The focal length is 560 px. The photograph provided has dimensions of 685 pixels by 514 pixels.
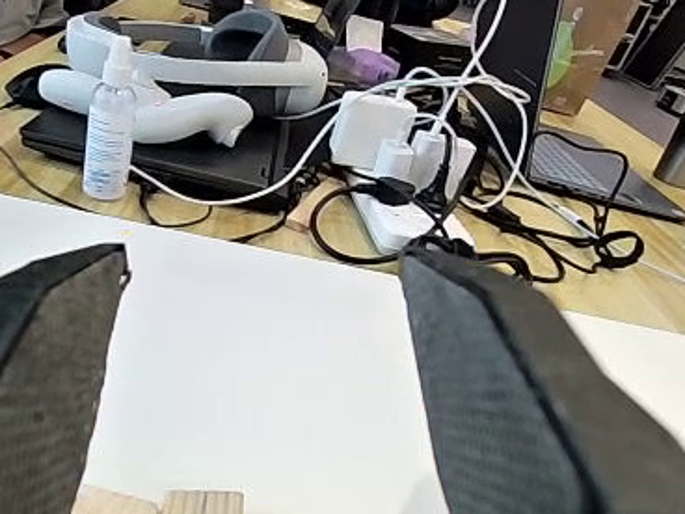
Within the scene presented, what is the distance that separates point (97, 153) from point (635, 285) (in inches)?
21.64

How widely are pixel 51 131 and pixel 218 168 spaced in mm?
173

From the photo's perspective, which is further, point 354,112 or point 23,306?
point 354,112

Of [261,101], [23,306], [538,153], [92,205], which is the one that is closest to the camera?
[23,306]

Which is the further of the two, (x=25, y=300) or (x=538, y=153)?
(x=538, y=153)

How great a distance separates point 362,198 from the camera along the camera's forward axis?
1.938 ft

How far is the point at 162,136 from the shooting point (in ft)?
1.715

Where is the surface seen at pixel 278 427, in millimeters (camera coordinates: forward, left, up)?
(327, 38, -99)

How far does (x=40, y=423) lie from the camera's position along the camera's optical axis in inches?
2.54

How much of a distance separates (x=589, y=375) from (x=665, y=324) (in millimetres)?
582

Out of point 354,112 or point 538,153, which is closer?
point 354,112

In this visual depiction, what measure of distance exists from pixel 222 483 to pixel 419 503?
0.107m

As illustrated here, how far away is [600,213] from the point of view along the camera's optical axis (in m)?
0.791

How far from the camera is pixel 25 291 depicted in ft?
0.226

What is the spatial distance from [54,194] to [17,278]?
1.516 ft

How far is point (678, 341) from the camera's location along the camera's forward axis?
21.42 inches

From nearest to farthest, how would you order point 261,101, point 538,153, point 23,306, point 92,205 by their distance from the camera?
point 23,306
point 92,205
point 261,101
point 538,153

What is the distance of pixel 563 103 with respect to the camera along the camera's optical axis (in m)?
1.260

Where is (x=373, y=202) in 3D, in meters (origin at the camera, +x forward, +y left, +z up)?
(0.578, -0.030, 0.056)

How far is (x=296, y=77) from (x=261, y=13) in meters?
0.121

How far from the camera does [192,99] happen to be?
539 millimetres

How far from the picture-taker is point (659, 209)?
0.848 metres

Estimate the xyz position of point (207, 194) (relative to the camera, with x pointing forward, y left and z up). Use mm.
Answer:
(528, 130, 60)
